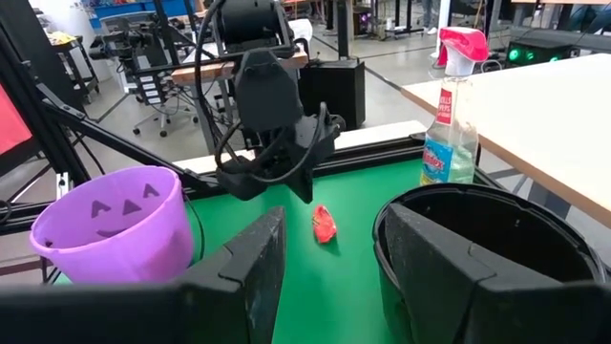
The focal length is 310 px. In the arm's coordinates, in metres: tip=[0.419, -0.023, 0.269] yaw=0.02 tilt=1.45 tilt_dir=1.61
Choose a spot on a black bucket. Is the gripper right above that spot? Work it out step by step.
Black bucket: pixel (495, 219)
Spot straight below the gripper: below the image
Offset right in the image: about 0.179 m
Offset up in the image: about 0.186 m
Image right, in the arm's axes = (cos(yaw), sin(yaw)) = (cos(0.02), sin(0.02)) = (1.000, 0.020)
Image up, in the arm's axes = (-sin(yaw), cos(yaw)) = (-0.020, 1.000)
Move = offset right * image right + offset up * image up = 0.179 * (1.000, 0.020) + 0.186 * (-0.020, 1.000) = (0.175, 0.190) m
Goal = tip + move = (0.419, -0.023) + (0.175, 0.190) = (0.594, 0.167) m
Distance to move = sqrt(0.175^2 + 0.190^2) = 0.258 m
Lined up (within 0.02 m)? 0.258 >= 0.02, so no
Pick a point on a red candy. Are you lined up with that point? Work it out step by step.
Red candy: pixel (326, 229)
Spot straight below the gripper: below the image
Offset right in the image: about -0.008 m
Offset up in the image: about 0.301 m
Image right, in the arm's axes = (cos(yaw), sin(yaw)) = (cos(0.02), sin(0.02)) = (1.000, 0.020)
Image up, in the arm's axes = (-sin(yaw), cos(yaw)) = (-0.020, 1.000)
Move = offset right * image right + offset up * image up = -0.008 * (1.000, 0.020) + 0.301 * (-0.020, 1.000) = (-0.014, 0.301) m
Goal = tip + move = (0.419, -0.023) + (-0.014, 0.301) = (0.405, 0.278) m
Distance to move = sqrt((-0.014)^2 + 0.301^2) = 0.301 m
Lined up (within 0.02 m)? 0.301 >= 0.02, so no
